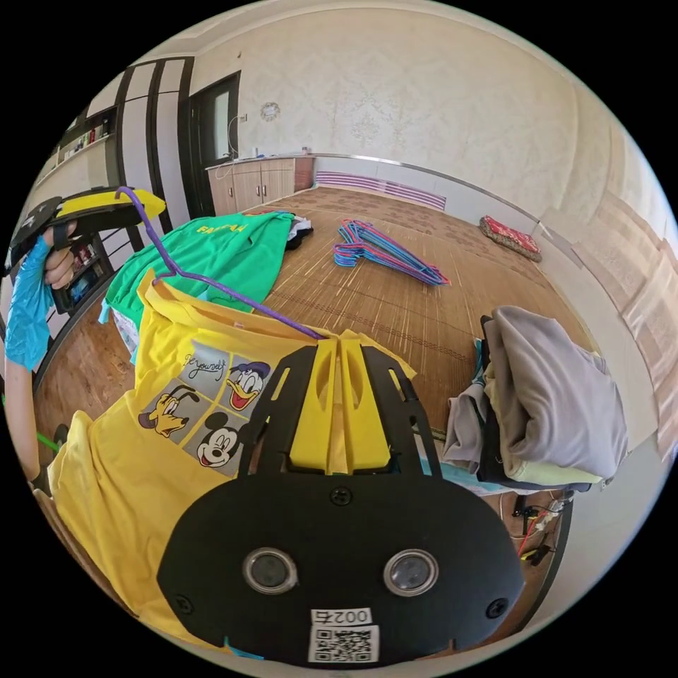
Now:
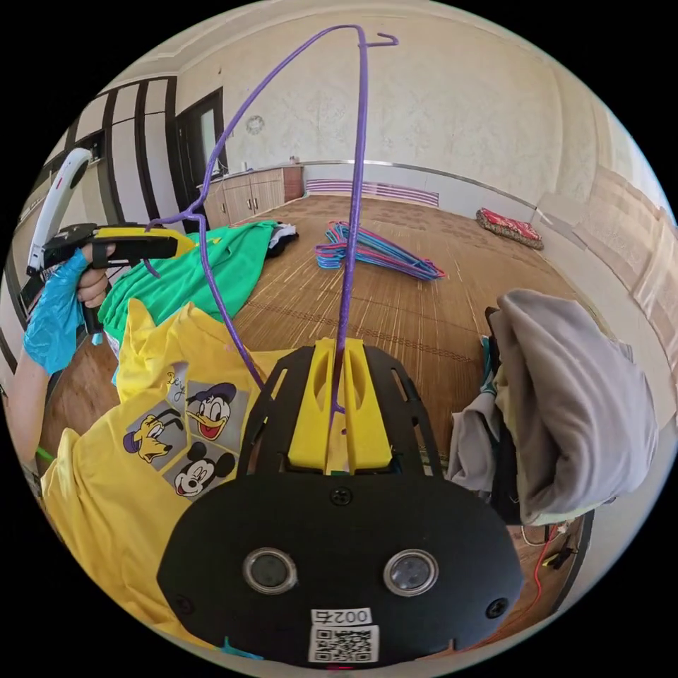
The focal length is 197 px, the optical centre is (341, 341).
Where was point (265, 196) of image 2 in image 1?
[274, 184]
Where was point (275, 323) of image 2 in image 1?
[300, 313]
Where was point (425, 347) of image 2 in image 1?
[429, 344]
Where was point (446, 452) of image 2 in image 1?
[444, 428]
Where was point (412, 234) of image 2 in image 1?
[419, 237]
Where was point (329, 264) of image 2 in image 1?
[345, 262]
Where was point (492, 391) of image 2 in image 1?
[482, 383]
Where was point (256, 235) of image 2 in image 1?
[276, 227]
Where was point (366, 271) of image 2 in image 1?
[378, 272]
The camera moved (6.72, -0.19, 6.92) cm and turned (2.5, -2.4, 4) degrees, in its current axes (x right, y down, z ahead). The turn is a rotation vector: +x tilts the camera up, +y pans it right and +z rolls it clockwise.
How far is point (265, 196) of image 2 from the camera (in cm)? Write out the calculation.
Same point in image 1: (274, 184)
Lens distortion: too large to triangulate
Depth by eye ≈ 189.1 cm
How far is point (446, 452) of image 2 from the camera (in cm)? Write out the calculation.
Same point in image 1: (444, 428)
Lens distortion: too large to triangulate
Depth by eye ≈ 26.5 cm
